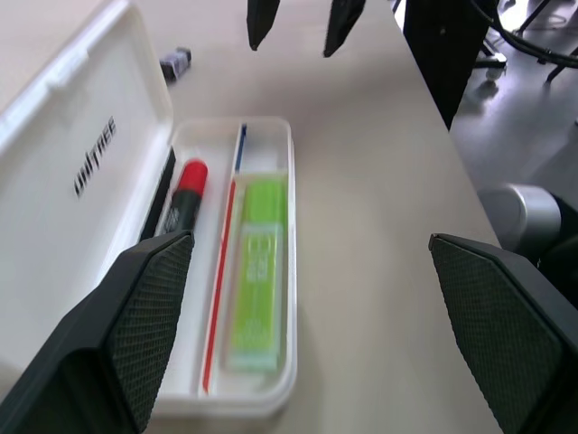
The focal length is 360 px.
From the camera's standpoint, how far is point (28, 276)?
0.13 meters

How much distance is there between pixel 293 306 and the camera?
17.4cm

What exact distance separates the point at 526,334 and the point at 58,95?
0.17 meters

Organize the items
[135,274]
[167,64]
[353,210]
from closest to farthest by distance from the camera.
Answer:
1. [135,274]
2. [353,210]
3. [167,64]

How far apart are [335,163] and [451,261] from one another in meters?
0.17

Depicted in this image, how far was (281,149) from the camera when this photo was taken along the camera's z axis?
0.26 meters

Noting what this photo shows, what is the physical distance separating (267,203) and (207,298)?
2.56 inches

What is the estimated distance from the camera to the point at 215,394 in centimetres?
14.9

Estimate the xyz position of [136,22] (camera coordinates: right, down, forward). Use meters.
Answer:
(-0.089, -0.116, 0.208)

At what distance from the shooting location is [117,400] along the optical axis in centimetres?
6.1

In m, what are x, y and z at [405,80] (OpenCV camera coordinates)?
(0.106, -0.125, 0.319)

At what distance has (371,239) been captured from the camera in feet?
0.67

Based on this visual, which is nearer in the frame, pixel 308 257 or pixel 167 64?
pixel 308 257

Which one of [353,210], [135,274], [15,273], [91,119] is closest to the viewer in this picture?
[135,274]

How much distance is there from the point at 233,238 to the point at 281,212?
0.03 metres

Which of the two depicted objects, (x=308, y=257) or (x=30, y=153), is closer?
(x=30, y=153)

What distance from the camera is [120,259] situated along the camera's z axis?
7.5 centimetres

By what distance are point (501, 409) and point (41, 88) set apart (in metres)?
0.17

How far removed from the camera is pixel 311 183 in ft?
0.78

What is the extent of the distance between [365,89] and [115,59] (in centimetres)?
20.3

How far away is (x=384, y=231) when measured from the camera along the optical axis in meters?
0.21

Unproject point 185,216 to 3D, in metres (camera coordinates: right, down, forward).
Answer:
(-0.059, -0.001, 0.205)

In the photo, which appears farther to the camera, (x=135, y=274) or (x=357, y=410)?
(x=357, y=410)
